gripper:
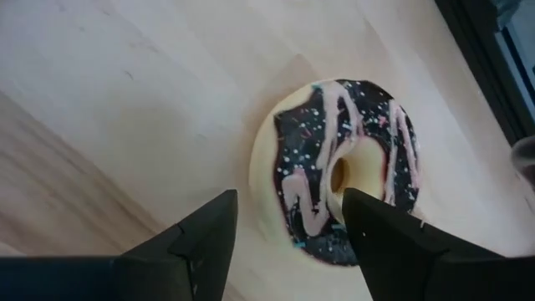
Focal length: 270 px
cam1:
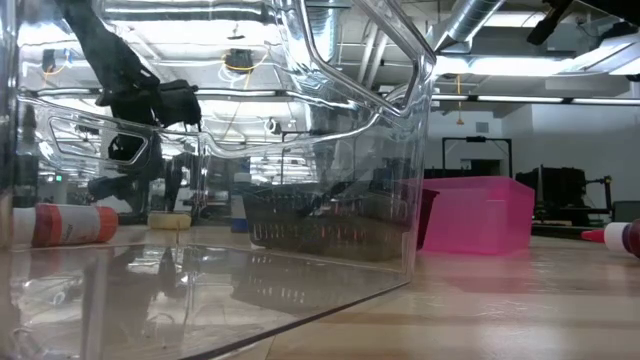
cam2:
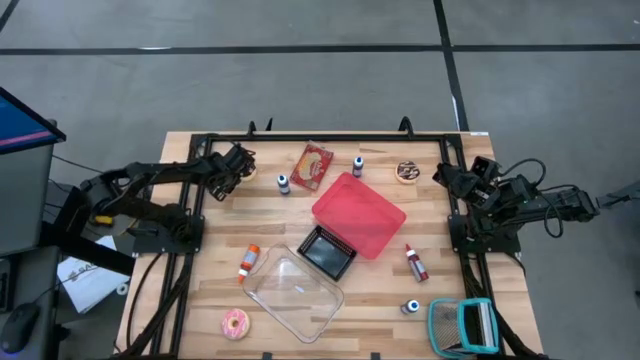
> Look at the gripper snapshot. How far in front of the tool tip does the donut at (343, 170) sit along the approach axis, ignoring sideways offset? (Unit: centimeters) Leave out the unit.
2.1
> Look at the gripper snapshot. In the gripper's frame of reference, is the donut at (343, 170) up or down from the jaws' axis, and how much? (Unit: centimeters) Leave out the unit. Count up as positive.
+0.4
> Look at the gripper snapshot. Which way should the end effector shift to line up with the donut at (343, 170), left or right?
right
